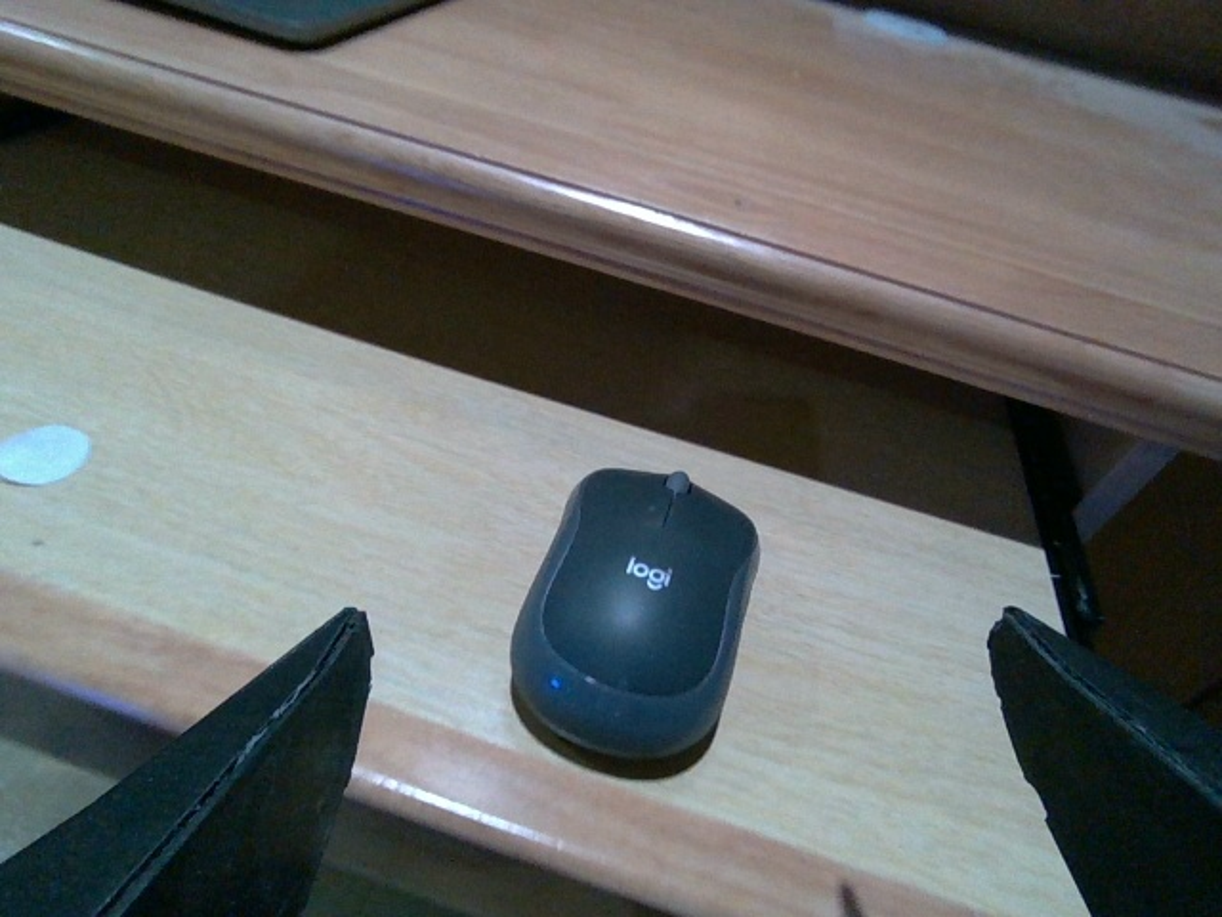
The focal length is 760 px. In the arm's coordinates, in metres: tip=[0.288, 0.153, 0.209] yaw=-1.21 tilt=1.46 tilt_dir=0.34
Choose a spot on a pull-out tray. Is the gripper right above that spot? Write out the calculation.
Pull-out tray: pixel (251, 480)
Going straight down, the gripper lands at: (586, 905)
Gap right in the picture ≈ -0.107 m
Gap up in the picture ≈ 0.117 m
Picture right, in the arm's axes = (cos(yaw), sin(yaw)) = (cos(-1.21), sin(-1.21)) = (0.353, -0.936)
Picture up, in the arm's axes = (-sin(yaw), cos(yaw)) = (0.936, 0.353)
Move = gap right × picture right + gap up × picture up = -0.107 × (0.353, -0.936) + 0.117 × (0.936, 0.353) = (0.072, 0.141) m
Target = tip + move = (0.288, 0.153) + (0.072, 0.141) = (0.360, 0.294) m
Length of the move = √(0.072² + 0.141²) = 0.158 m
Lined up (within 0.02 m)? 0.158 ≥ 0.02, so no
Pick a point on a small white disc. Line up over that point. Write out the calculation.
Small white disc: pixel (39, 457)
Going straight down, the gripper lands at: (586, 905)
Gap right in the picture ≈ -0.168 m
Gap up in the picture ≈ 0.114 m
Picture right, in the arm's axes = (cos(yaw), sin(yaw)) = (cos(-1.21), sin(-1.21)) = (0.353, -0.936)
Picture up, in the arm's axes = (-sin(yaw), cos(yaw)) = (0.936, 0.353)
Move = gap right × picture right + gap up × picture up = -0.168 × (0.353, -0.936) + 0.114 × (0.936, 0.353) = (0.047, 0.197) m
Target = tip + move = (0.288, 0.153) + (0.047, 0.197) = (0.335, 0.350) m
Length of the move = √(0.047² + 0.197²) = 0.203 m
Lined up already (within 0.02 m)? 0.203 ≥ 0.02, so no
